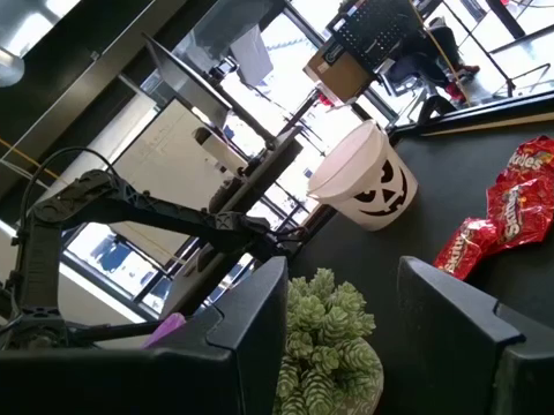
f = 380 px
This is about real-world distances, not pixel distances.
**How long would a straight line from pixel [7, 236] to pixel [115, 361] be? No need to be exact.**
About 13 feet

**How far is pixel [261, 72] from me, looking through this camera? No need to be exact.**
About 11 feet

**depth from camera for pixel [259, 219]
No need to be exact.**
About 3 feet

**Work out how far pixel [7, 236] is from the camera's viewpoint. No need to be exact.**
About 11 feet

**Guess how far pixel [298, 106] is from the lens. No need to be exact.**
About 12 feet

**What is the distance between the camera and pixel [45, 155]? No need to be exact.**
About 11 feet

